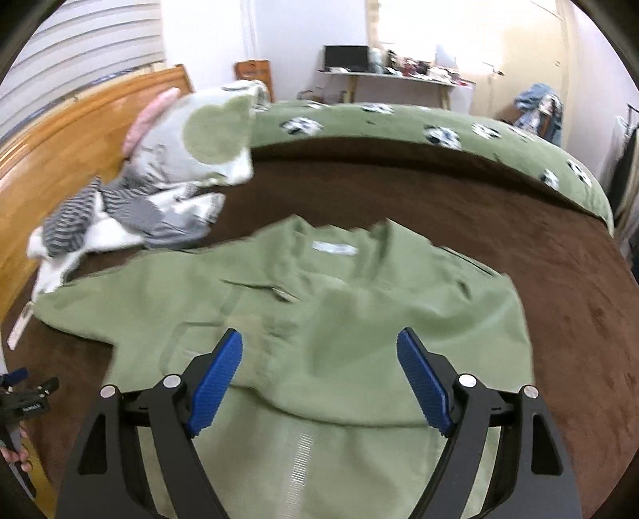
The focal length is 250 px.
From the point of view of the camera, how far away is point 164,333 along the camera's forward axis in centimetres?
27.3

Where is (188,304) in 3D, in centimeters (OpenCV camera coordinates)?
(-18.5, 5.5, 31.4)

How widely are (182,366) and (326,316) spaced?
0.184 metres

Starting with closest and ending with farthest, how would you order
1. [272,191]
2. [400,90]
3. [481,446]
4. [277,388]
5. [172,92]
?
[481,446] → [277,388] → [272,191] → [172,92] → [400,90]

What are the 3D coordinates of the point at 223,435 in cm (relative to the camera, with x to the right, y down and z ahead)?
(-9.7, 17.2, 19.2)

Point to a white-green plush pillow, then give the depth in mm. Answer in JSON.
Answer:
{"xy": [200, 136], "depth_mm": 596}

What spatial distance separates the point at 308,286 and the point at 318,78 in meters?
2.066

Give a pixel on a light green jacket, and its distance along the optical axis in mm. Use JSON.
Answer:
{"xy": [360, 319], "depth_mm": 255}

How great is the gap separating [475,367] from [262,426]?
9.24 inches

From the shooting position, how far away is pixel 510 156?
477 millimetres

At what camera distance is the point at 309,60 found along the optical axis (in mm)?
1527

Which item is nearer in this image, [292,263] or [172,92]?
[292,263]

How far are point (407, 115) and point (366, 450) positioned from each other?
75.2 cm

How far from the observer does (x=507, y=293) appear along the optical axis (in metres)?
0.267

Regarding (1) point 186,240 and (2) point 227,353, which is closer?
(2) point 227,353

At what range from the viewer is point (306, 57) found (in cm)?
151.4

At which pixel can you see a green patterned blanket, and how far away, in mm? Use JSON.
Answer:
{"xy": [439, 132], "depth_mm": 524}

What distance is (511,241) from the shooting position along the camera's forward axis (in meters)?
0.387

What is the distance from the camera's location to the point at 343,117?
60.2 cm

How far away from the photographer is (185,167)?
0.611 m
